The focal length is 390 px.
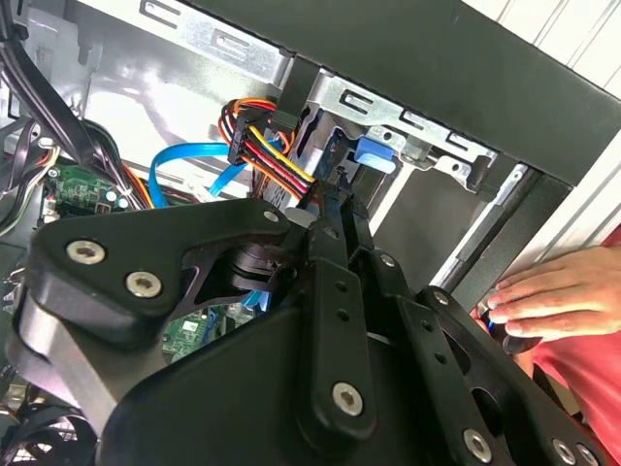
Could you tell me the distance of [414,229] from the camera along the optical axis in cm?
25.4

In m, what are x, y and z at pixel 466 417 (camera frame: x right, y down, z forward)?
(0.029, 0.035, 0.071)

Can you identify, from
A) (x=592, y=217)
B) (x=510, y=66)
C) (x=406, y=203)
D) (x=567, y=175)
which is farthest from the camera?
(x=592, y=217)

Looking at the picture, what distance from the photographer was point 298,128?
222mm

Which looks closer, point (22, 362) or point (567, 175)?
point (22, 362)

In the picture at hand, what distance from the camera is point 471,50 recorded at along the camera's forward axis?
129 mm

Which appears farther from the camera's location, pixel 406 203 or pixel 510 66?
pixel 406 203

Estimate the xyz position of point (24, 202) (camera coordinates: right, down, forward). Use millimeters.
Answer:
(-220, -22, 295)

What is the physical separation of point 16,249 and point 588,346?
2.430 feet

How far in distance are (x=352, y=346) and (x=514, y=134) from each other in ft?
0.384

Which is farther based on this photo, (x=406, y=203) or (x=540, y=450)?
(x=406, y=203)

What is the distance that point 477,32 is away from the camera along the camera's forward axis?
0.415 ft

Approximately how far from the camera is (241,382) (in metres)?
0.066

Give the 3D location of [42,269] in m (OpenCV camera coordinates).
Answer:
(-0.044, 0.006, 0.063)

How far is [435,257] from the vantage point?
0.730ft

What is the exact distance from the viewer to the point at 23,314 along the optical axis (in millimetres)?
69

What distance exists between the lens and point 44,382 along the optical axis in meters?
0.075

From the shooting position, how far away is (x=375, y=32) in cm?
12.3

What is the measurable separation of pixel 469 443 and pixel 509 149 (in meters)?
0.121

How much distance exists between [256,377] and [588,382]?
2.336 ft

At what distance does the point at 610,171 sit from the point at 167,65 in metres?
0.417

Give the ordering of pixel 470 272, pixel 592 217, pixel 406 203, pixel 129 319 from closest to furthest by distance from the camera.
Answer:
pixel 129 319
pixel 470 272
pixel 406 203
pixel 592 217

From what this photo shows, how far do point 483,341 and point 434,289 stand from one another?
0.024m
